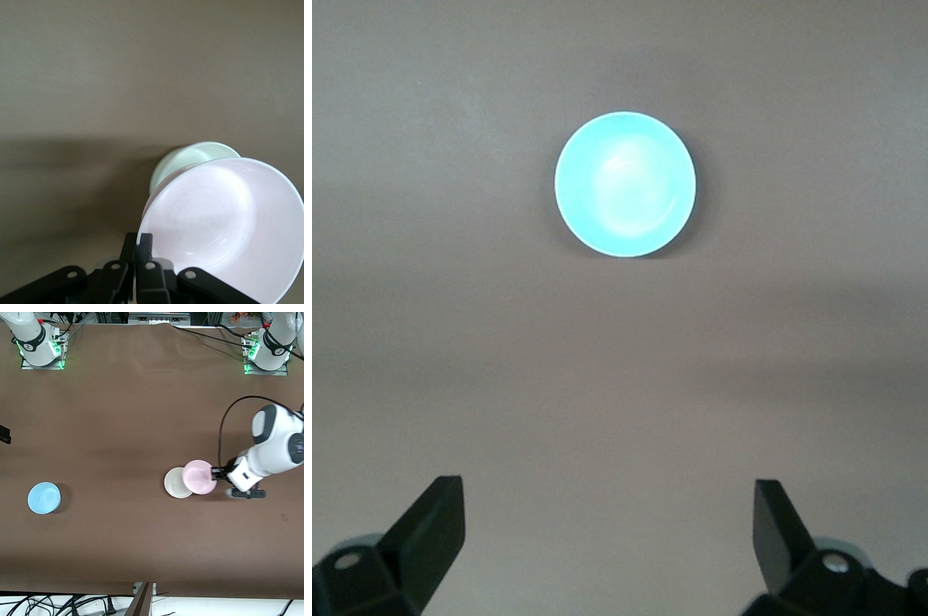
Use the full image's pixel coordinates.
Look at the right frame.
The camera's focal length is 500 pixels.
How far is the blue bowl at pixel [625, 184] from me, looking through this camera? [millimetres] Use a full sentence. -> From the viewpoint of this photo, the blue bowl at pixel [625, 184] is 458 mm away.
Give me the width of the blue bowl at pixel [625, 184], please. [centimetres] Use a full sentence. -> For the blue bowl at pixel [625, 184], the width is 12.1 cm.
